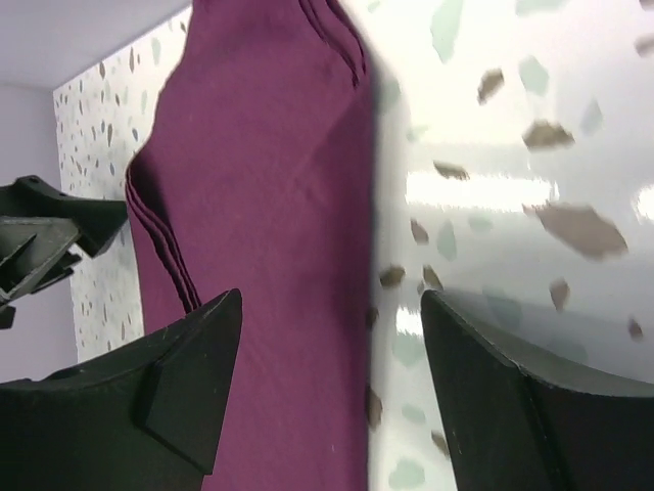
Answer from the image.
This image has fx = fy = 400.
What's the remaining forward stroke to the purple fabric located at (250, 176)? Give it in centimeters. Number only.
8.8
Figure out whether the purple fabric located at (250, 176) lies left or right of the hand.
left
